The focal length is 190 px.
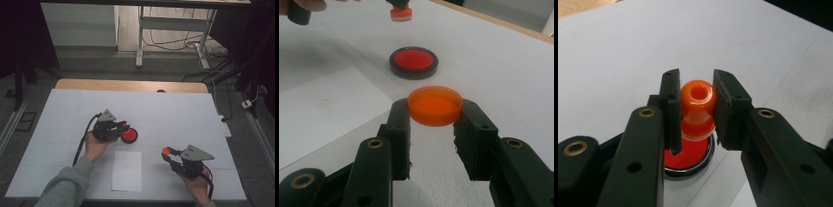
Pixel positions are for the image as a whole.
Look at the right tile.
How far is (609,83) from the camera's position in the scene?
0.20 m

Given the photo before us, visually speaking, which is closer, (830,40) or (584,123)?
(584,123)

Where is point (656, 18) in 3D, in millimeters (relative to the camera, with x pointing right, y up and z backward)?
(-65, 141, -306)

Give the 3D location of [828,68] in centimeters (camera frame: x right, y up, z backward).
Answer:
(21.2, 5.6, -31.1)

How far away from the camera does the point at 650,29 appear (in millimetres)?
283

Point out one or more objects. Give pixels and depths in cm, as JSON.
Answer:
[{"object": "knob handle", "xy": [698, 107], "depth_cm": 9.5}]

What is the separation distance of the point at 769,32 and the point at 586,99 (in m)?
0.32

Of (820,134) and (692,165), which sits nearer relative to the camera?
(692,165)

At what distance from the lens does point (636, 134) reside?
0.199 feet

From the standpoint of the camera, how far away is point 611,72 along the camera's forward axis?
0.22 metres

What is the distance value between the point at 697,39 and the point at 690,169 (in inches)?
8.16

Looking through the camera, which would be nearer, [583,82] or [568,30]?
[583,82]

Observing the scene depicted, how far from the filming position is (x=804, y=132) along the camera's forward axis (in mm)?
219

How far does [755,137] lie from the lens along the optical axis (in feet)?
0.22

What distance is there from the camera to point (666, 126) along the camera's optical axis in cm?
7.8

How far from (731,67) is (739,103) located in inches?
7.72

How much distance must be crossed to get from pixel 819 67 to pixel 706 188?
272 mm

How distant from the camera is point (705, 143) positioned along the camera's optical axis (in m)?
0.17
